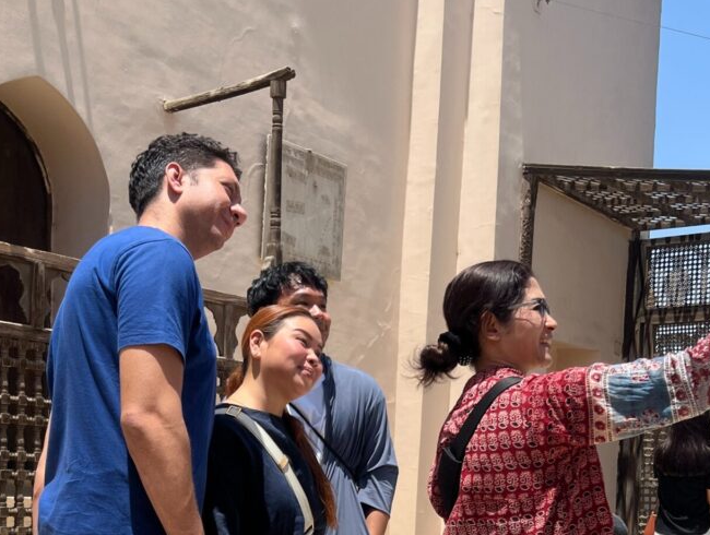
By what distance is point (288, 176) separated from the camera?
742 cm

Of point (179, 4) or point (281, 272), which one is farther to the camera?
point (179, 4)

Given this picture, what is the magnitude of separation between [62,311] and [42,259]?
2649 mm

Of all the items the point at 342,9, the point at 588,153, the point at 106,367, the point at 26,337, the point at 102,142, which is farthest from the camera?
the point at 588,153

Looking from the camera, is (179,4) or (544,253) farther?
(544,253)

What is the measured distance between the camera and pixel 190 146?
2333 mm

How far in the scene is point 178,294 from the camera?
2061 mm

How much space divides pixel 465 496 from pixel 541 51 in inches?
298

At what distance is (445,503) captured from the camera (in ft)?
7.97

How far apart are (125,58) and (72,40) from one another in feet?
1.22

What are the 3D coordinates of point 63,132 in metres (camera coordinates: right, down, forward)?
(-1.54, -0.71, 6.29)

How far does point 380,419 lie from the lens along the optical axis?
3.45 m

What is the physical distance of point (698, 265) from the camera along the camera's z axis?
991cm

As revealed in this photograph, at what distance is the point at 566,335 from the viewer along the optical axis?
9.82 meters

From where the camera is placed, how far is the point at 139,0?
6.49 m

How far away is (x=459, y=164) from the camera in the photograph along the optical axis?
29.0 ft

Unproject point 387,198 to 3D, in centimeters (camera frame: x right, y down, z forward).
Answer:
(23, -49, 840)

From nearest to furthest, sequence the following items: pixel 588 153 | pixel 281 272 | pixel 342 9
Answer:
pixel 281 272
pixel 342 9
pixel 588 153

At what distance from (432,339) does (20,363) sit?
4.39m

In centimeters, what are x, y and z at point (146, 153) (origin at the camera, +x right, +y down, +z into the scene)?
(-41, -23, 237)

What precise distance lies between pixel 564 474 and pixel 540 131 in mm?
7456

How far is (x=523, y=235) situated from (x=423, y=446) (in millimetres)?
1850
